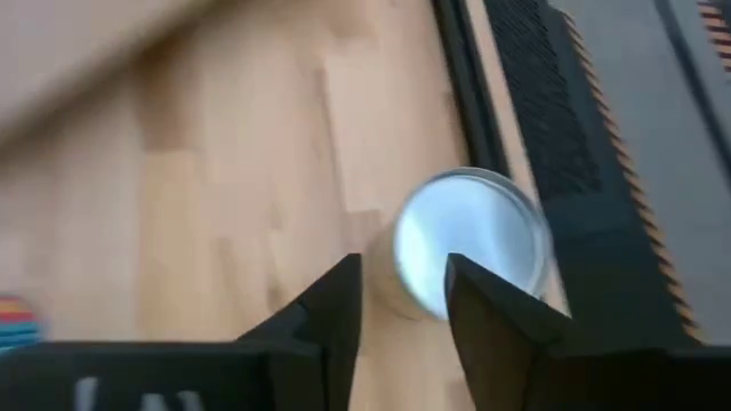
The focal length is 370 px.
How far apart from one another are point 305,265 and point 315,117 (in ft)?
0.343

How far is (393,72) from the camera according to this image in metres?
0.280

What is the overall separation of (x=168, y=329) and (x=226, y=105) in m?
0.149

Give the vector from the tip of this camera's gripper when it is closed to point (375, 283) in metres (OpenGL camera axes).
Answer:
(-0.008, -0.031, -0.130)

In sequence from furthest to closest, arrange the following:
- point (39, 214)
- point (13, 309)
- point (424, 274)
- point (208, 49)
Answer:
point (208, 49) > point (39, 214) > point (13, 309) > point (424, 274)

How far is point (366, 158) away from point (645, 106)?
1549 mm

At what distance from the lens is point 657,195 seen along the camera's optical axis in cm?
127.8

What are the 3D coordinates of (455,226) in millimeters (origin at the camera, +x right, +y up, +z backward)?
(34, -8, -152)

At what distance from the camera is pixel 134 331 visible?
8.43 inches

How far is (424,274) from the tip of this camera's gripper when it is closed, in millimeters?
39

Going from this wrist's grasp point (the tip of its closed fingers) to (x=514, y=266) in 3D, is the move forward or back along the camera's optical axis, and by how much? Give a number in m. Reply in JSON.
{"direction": "forward", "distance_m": 0.042}

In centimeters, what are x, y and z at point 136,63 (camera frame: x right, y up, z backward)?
(-16.4, 10.0, -25.6)

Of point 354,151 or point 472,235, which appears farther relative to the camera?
point 354,151

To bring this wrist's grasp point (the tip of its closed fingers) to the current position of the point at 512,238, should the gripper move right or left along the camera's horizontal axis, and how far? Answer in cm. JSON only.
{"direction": "right", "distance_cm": 4.8}

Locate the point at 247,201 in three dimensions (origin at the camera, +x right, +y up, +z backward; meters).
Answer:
(-0.081, 0.004, -0.242)

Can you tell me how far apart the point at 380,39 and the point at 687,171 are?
5.022 ft

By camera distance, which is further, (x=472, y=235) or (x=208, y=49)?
(x=208, y=49)

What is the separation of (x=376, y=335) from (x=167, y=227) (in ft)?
0.483

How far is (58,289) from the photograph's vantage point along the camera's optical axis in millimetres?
214

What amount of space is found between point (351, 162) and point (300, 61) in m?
0.087

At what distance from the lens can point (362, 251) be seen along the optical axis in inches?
9.57

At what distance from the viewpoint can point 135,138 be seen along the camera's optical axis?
0.242 meters

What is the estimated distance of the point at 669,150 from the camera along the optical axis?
1.332m

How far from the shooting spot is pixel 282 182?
248 millimetres

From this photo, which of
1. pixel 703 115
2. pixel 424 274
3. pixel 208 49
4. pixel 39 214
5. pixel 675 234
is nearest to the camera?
pixel 424 274

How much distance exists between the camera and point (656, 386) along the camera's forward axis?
0.123ft

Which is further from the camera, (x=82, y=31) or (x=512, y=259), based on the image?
(x=82, y=31)
